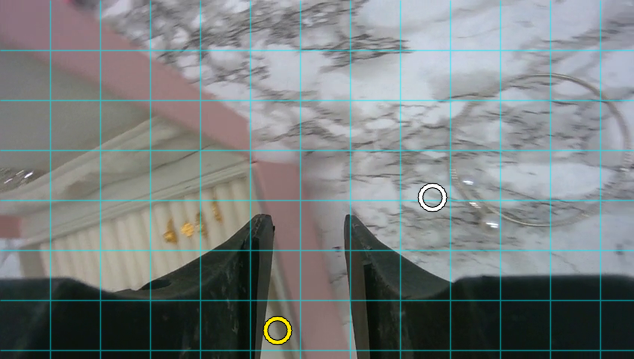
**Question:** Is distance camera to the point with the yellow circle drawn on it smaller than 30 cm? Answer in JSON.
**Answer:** {"estimate": true}

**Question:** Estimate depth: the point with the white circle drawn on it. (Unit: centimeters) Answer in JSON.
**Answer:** {"estimate_cm": 24.9}

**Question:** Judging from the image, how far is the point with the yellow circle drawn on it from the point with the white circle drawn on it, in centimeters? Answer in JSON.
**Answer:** {"estimate_cm": 14.7}

